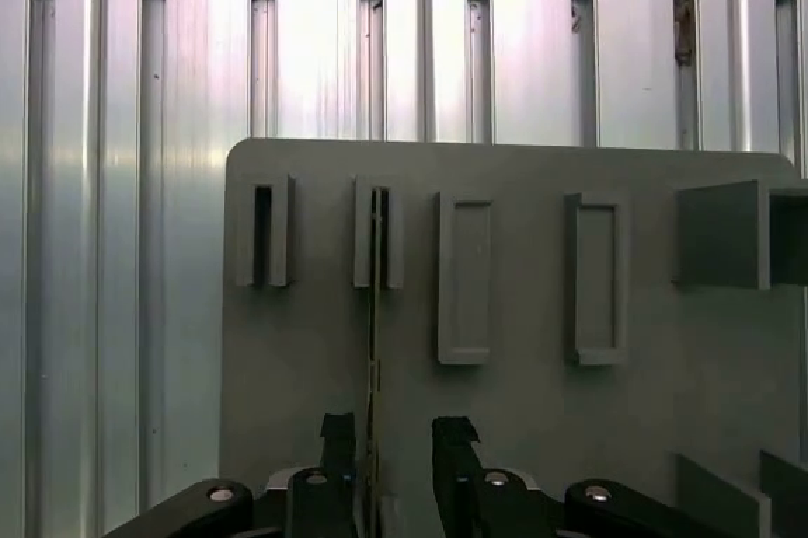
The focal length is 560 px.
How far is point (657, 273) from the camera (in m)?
0.196
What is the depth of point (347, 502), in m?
0.105
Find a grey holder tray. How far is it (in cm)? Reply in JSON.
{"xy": [537, 318], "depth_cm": 19.3}
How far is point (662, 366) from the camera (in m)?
0.195
